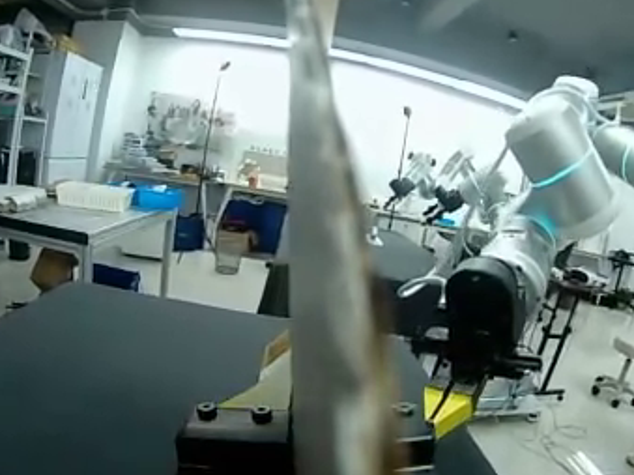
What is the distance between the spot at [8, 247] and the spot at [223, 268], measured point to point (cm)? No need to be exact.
203 centimetres
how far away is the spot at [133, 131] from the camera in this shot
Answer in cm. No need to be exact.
439 centimetres
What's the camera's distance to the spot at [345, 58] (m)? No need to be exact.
4.55 metres
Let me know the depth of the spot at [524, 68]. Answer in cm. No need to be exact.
424 centimetres
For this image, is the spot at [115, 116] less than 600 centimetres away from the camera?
Yep
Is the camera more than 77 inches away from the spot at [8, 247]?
Yep
